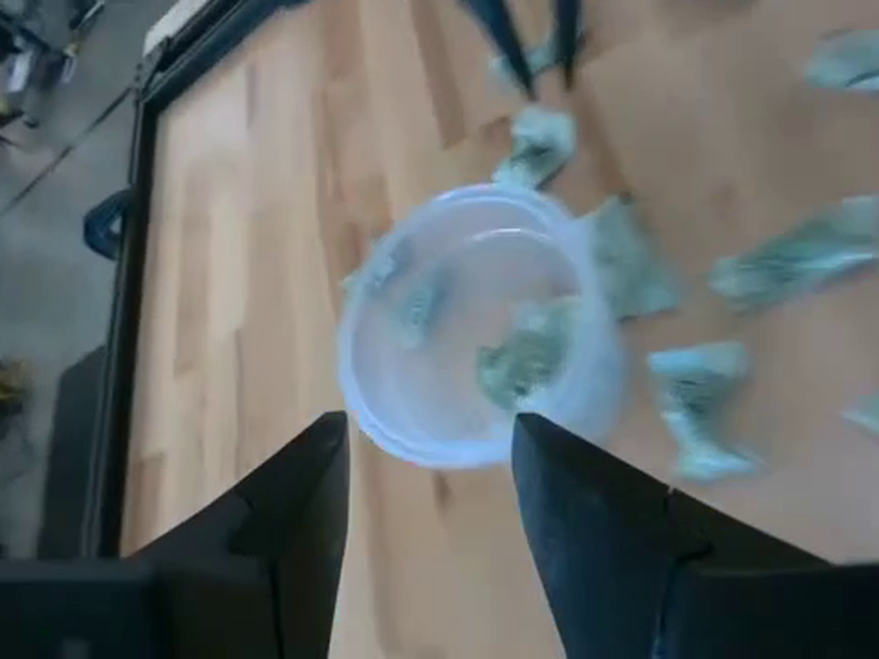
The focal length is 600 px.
<question>What's the sideways correction so the jaws line up with the translucent cup at (x=475, y=330)? Use a full sentence.</question>
<answer>Laterally, the translucent cup at (x=475, y=330) lies away from the gripper tips by 39 mm to the right.</answer>
<question>Depth of the translucent cup at (x=475, y=330) from the viewer? Tell me briefly.</question>
<answer>The translucent cup at (x=475, y=330) sits 305 mm from the camera.</answer>
